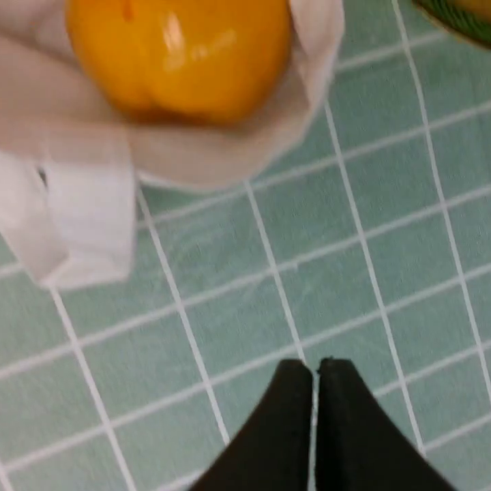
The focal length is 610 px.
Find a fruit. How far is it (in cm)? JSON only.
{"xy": [179, 54], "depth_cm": 19.7}
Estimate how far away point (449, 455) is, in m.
0.333
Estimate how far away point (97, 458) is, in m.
0.276
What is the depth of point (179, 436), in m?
0.286
